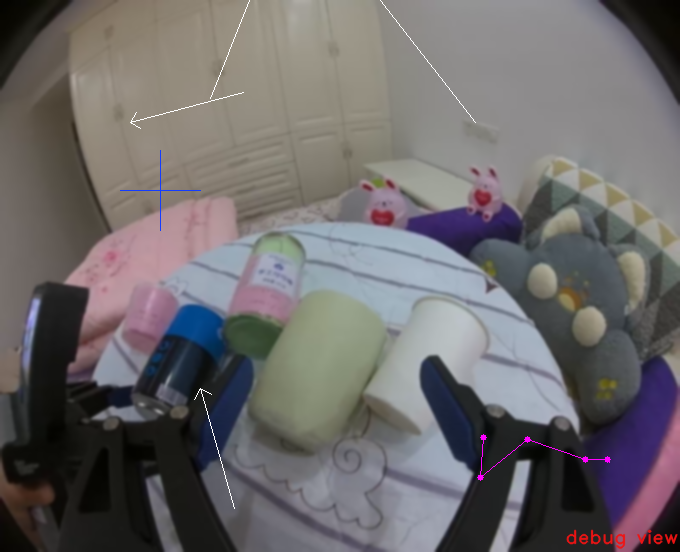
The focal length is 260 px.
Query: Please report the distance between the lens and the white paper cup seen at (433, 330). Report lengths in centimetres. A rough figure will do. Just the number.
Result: 17
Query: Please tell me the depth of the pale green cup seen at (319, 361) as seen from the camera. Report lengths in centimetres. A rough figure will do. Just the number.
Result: 16
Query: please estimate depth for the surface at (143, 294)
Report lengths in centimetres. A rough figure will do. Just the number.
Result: 25
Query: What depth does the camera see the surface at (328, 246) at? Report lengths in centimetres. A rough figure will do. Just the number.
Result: 38
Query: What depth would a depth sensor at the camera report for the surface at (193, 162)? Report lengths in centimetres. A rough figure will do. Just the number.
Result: 149
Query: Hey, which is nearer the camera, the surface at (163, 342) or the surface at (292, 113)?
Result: surface at (163, 342)
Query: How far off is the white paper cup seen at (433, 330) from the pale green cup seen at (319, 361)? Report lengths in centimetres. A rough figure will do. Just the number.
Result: 8
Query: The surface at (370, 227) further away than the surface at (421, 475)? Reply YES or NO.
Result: YES
